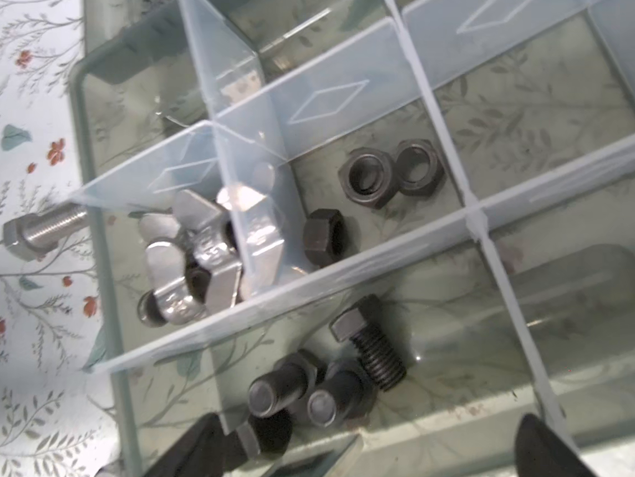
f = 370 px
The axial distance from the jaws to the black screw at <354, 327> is 0.050 meters.
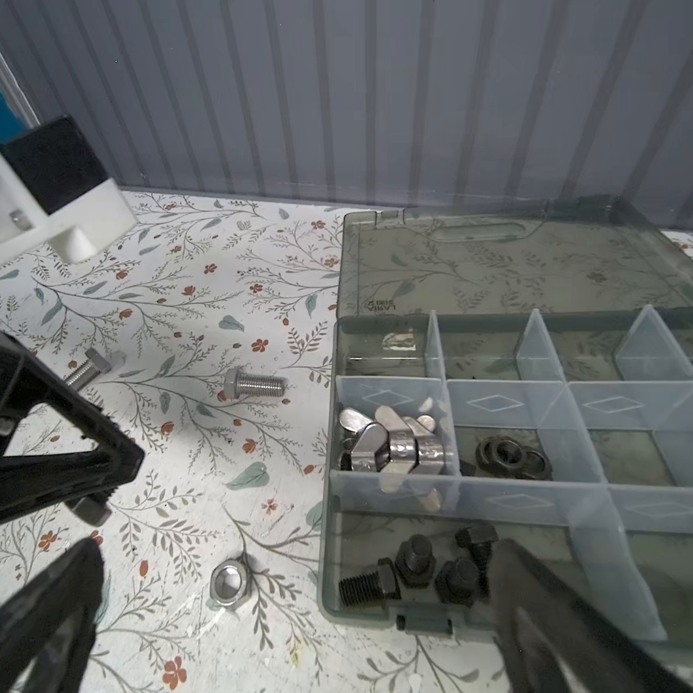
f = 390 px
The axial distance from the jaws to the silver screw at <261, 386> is 0.219 meters.
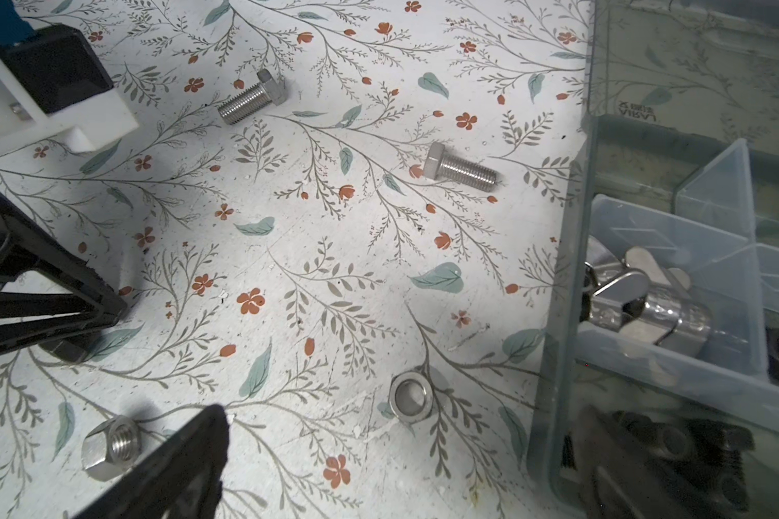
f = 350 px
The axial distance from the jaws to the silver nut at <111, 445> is 0.047 meters.
